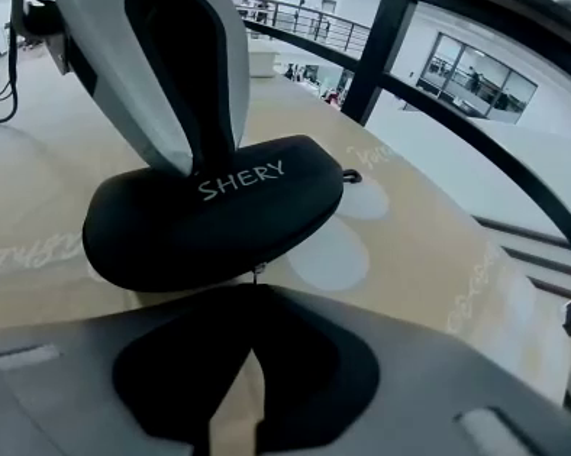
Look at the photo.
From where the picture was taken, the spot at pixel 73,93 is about 7 inches away.
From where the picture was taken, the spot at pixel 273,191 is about 4 inches away.
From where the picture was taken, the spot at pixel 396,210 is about 8 inches away.
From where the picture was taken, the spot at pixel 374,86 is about 15 inches away.
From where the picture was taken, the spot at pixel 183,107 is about 3 inches away.
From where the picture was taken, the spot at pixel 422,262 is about 7 inches away.
